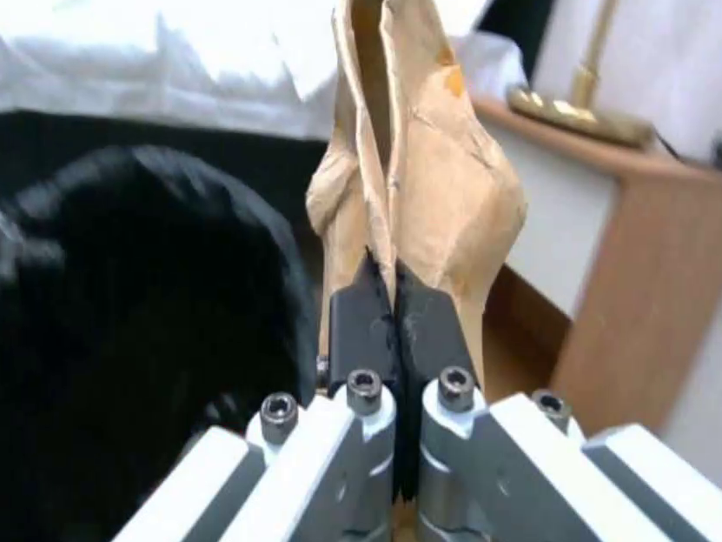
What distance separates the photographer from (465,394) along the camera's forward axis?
9.3 centimetres

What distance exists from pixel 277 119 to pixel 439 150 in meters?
0.622

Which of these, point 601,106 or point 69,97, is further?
point 601,106

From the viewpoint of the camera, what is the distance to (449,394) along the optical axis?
93 millimetres

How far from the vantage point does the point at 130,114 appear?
65.5 cm

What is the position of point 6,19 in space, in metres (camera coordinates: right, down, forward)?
(-0.467, -0.248, 0.543)

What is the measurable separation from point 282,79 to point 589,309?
532 millimetres

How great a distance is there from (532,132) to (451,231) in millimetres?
540

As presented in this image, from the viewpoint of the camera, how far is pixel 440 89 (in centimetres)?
16.8

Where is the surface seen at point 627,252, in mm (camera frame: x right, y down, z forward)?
(341, -17, 553)

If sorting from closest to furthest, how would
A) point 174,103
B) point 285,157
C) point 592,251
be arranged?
point 592,251
point 174,103
point 285,157

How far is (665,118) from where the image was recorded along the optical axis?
803 mm

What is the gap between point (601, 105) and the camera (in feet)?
2.997

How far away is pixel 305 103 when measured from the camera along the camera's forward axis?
2.312ft

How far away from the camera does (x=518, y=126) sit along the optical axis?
64.8 centimetres

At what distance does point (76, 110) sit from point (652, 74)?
1004 mm

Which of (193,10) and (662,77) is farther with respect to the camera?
(662,77)

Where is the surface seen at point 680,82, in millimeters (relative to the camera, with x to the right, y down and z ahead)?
(572, -253, 782)

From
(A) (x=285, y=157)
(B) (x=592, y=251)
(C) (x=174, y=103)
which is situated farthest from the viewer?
(A) (x=285, y=157)

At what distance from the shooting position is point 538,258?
632mm

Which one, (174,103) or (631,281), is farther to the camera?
(174,103)

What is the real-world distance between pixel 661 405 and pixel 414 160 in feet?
2.516

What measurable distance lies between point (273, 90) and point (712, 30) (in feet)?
2.448
